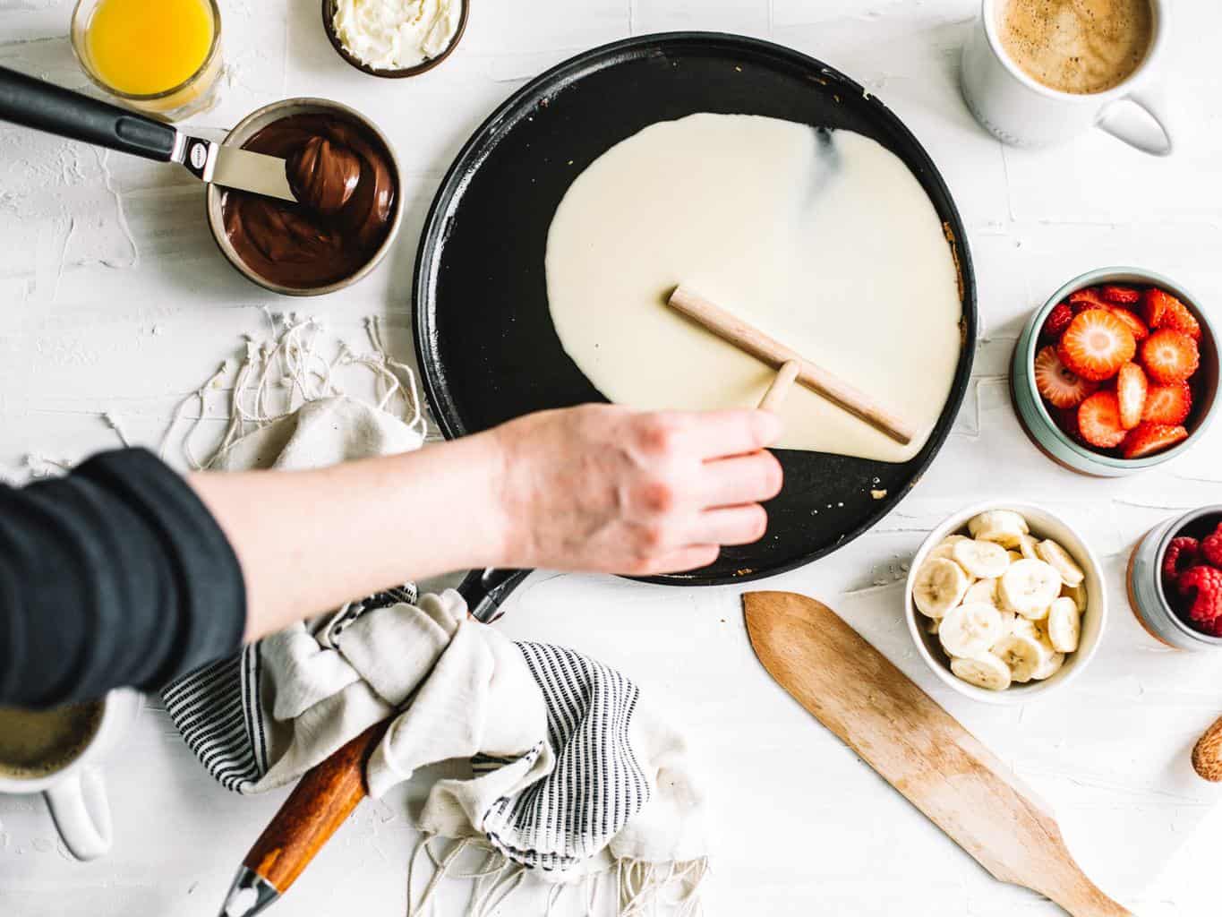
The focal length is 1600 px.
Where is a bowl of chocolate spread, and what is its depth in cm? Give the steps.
Position in the image: (323, 192)
Edge pixels: (274, 290), (347, 107)
Span in the image = √((347 − 274)² + (290 − 107)²) = 197 px
Physical span ≈ 10.5 cm
Distance from the camera = focal length × physical span ÷ span in the image = 1600 × 10.5 ÷ 197 = 85.3 cm
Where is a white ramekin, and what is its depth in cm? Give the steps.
Position in the image: (1088, 620)
Edge pixels: (929, 666), (1090, 549)
Span in the image = √((1090 − 929)² + (666 − 549)²) = 199 px
Physical span ≈ 10.3 cm
Distance from the camera = focal length × physical span ÷ span in the image = 1600 × 10.3 ÷ 199 = 82.8 cm
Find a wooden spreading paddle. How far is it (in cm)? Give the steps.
Position in the image: (783, 357)
Edge pixels: (671, 294), (913, 438)
Span in the image = √((913 − 671)² + (438 − 294)²) = 282 px
Physical span ≈ 15.2 cm
Distance from the camera = focal length × physical span ÷ span in the image = 1600 × 15.2 ÷ 282 = 86.2 cm
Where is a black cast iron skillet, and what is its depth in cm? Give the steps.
Position in the image: (511, 237)
Edge pixels: (496, 110), (873, 521)
Span in the image = √((873 − 496)² + (521 − 110)²) = 558 px
Physical span ≈ 30.5 cm
Distance from the camera = focal length × physical span ÷ span in the image = 1600 × 30.5 ÷ 558 = 87.5 cm
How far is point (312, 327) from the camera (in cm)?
87.5
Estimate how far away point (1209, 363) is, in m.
0.833
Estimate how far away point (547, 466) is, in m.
0.725
